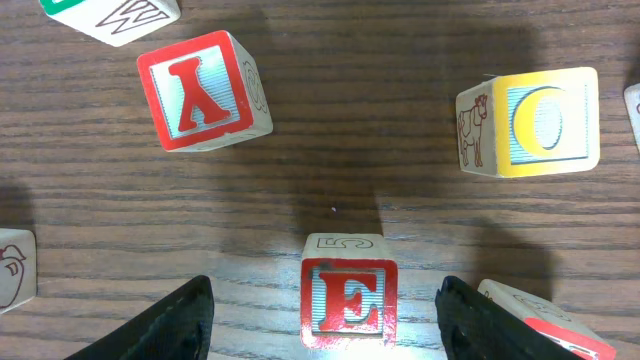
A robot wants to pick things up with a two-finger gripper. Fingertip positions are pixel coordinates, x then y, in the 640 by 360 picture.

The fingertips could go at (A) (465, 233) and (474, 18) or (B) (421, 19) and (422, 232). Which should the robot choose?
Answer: A

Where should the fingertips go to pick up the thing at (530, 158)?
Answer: [[505, 61], [510, 192]]

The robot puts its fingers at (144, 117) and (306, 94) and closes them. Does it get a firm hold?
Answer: Yes

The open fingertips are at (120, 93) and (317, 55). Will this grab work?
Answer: Yes

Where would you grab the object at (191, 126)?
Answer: [[159, 159], [288, 42]]

